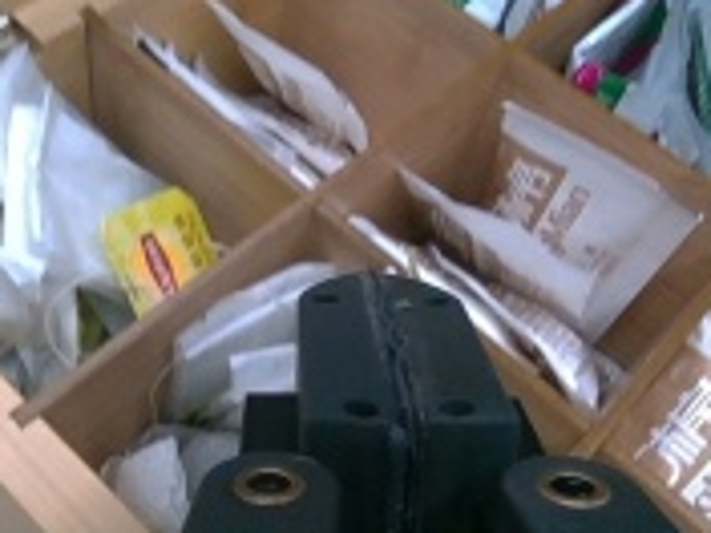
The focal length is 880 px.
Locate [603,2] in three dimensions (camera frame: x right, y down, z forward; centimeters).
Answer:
(6.6, -7.1, 24.2)

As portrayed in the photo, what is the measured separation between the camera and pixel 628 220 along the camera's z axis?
0.673 feet

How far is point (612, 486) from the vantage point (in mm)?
74

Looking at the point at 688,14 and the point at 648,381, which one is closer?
the point at 648,381

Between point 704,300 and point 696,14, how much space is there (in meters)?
0.086

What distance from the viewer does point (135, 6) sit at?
0.203 meters

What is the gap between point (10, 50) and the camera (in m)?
0.189

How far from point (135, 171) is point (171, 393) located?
2.16 inches

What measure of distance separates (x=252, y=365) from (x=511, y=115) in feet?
0.295

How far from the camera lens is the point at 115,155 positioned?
0.620 feet

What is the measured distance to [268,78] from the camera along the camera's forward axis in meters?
0.234

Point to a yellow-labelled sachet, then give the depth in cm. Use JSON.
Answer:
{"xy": [163, 248], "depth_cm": 18.0}

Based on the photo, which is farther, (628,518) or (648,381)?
(648,381)

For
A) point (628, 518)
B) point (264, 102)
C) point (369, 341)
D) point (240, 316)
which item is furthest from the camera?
point (264, 102)

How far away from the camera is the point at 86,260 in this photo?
16.6 centimetres

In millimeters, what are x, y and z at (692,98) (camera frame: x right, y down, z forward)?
(78, -39, 211)

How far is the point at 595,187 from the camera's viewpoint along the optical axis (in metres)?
0.204

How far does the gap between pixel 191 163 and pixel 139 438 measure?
6.4 cm
